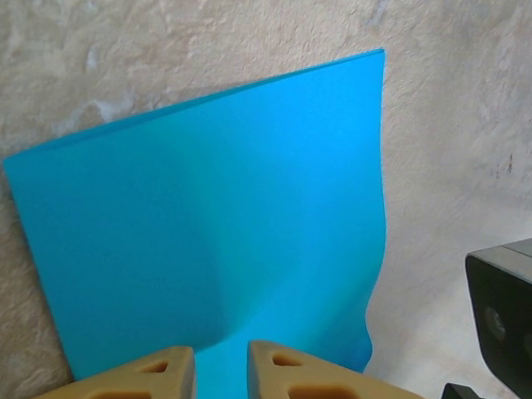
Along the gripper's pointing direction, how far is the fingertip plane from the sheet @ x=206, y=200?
About 0.6 cm.
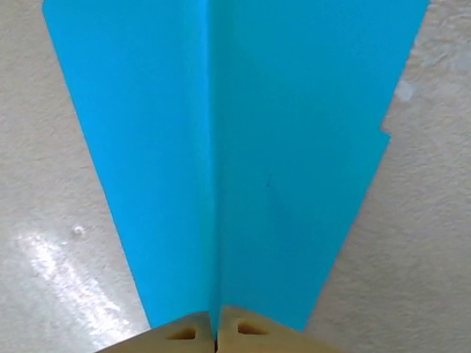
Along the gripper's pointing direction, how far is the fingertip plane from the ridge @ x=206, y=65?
About 5.0 cm.
